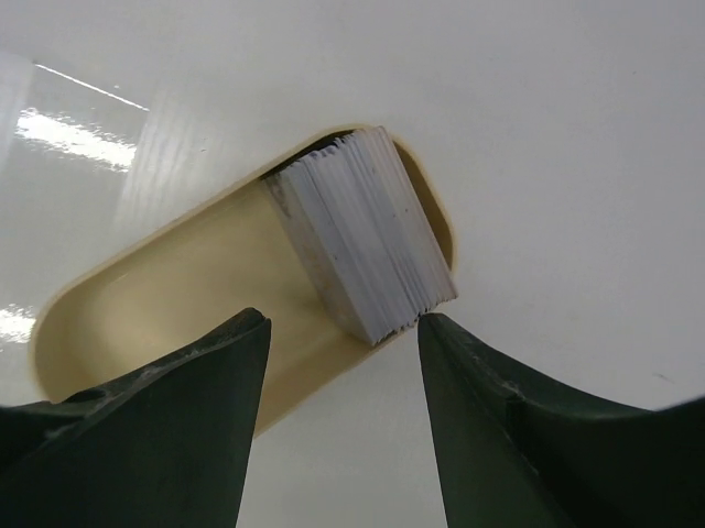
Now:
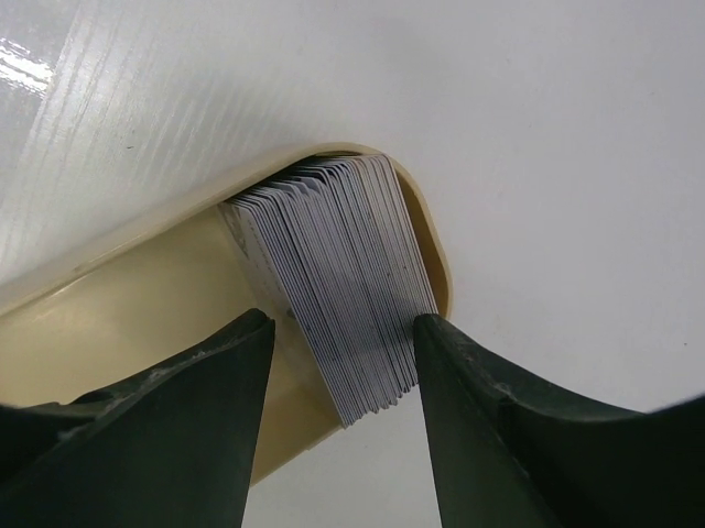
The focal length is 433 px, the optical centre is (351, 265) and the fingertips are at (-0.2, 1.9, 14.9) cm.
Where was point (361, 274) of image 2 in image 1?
[375, 221]
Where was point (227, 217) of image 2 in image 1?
[272, 187]
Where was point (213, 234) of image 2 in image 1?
[262, 203]
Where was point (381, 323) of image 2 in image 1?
[395, 258]
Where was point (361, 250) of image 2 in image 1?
[372, 200]
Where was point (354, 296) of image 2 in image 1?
[372, 240]
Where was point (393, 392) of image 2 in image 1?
[410, 316]
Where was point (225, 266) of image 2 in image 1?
[272, 229]
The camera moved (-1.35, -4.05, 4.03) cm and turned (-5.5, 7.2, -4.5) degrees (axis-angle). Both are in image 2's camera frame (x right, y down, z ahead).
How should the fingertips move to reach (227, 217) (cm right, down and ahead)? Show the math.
In image 1: (272, 187)
Lens distortion: small
Without the rotation = (272, 187) rotated by (5.5, -7.2, 4.5) degrees = (220, 131)
Shift in y = 131 - 217 = -86 px
Pixels from centre = 131 - 265 = -134 px
Depth = (focal length * move down - pixels from centre * move ahead) / shift = (433 * (-4.05) - (-134) * 4.03) / (-86) = (-1753.65 - (-540.02)) / (-86) = -1213.63 / (-86) = 14.1 cm
Right of the camera = (x - centre x) * depth / focal length = (227 - 351) * 14.1 / 433 = -4.0 cm
Down from the camera = (y - centre y) * depth / focal length = (217 - 265) * 14.1 / 433 = -1.6 cm
From the fingertips = (right, down, depth) - fingertips = (-4.0, -1.6, 14.1) - (-0.2, 1.9, 14.9) = (-3.8, -3.5, -0.8) cm
Between the fingers? no
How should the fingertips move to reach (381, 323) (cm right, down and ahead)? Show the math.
In image 1: (395, 258)
Lens distortion: small
Without the rotation = (395, 258) rotated by (5.5, -7.2, 4.5) degrees = (343, 218)
Shift in y = 218 - 323 = -105 px
Pixels from centre = 218 - 265 = -47 px
Depth = (focal length * move down - pixels from centre * move ahead) / shift = (433 * (-4.05) - (-47) * 4.03) / (-105) = (-1753.65 - (-189.41)) / (-105) = -1564.24 / (-105) = 14.9 cm
Right of the camera = (x - centre x) * depth / focal length = (381 - 351) * 14.9 / 433 = 1.0 cm
Down from the camera = (y - centre y) * depth / focal length = (323 - 265) * 14.9 / 433 = 2.0 cm
From the fingertips = (right, down, depth) - fingertips = (1.0, 2.0, 14.9) - (-0.2, 1.9, 14.9) = (1.2, 0.1, 0.0) cm
Between the fingers? yes
